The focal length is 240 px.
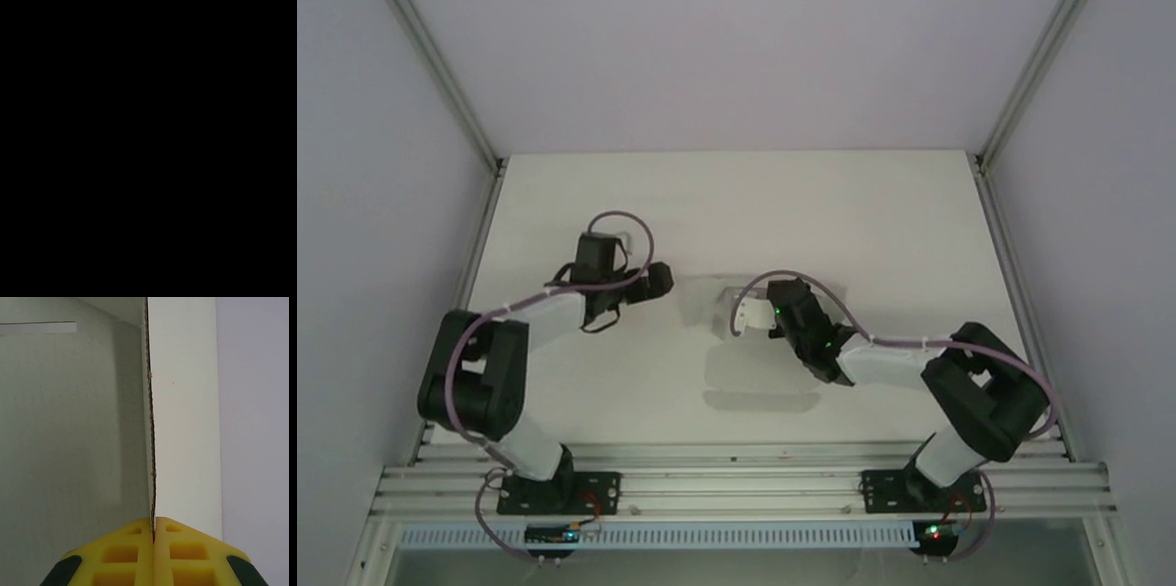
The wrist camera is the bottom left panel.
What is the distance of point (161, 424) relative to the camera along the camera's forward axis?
283mm

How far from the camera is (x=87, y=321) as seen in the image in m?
0.181

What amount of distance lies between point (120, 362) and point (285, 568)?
0.543 metres

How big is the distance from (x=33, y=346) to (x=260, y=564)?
595 mm

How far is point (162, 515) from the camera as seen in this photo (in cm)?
29.5

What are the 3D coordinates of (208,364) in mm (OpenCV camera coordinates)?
(118, -142, 428)

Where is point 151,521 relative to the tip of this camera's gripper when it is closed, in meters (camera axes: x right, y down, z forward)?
(-0.001, -0.006, -0.007)

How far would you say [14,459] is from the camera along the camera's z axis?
0.138 metres

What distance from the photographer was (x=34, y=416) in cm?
14.7

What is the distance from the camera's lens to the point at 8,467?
0.442 ft

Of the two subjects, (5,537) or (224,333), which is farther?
(224,333)

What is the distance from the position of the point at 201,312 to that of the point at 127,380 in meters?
0.265

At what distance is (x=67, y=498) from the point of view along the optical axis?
16.9 centimetres

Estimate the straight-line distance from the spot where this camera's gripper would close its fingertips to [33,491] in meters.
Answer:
0.091

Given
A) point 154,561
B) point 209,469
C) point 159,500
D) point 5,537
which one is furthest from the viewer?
point 209,469

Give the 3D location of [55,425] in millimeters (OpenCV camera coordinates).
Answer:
(-60, -11, 160)

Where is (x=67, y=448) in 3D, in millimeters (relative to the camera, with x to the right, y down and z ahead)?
(-55, 5, 169)

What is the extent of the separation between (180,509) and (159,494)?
0.068 m

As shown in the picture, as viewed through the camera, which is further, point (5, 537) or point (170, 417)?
point (170, 417)

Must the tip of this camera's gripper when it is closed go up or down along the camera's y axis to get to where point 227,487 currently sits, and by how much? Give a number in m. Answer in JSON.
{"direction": "down", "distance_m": 0.066}

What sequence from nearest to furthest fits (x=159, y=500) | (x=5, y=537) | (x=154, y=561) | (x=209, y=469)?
(x=154, y=561)
(x=5, y=537)
(x=159, y=500)
(x=209, y=469)

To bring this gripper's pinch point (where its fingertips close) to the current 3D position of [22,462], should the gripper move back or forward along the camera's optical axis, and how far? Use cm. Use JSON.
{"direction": "forward", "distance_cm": 4.8}

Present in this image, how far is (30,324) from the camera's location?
0.471 ft

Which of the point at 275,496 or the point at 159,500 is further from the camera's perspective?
the point at 275,496

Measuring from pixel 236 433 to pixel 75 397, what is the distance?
1.300 feet

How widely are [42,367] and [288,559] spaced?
0.572m

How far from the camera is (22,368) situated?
0.140 meters
